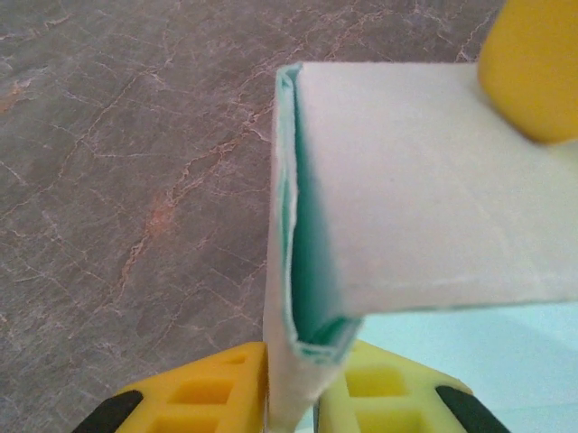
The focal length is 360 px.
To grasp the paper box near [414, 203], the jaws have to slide right.
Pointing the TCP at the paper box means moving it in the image up.
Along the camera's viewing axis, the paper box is 6 cm out.
